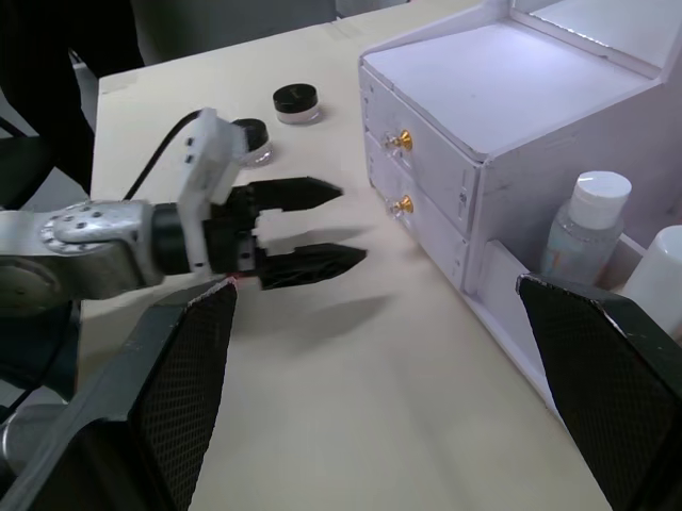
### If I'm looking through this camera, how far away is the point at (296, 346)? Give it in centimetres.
approximately 28.2cm

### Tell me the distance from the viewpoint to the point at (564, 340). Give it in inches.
approximately 3.3in

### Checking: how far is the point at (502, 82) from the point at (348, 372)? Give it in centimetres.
approximately 20.5cm

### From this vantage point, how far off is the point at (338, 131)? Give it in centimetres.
approximately 46.9cm

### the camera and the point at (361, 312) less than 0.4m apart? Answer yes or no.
yes

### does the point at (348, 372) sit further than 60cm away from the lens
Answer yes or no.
no

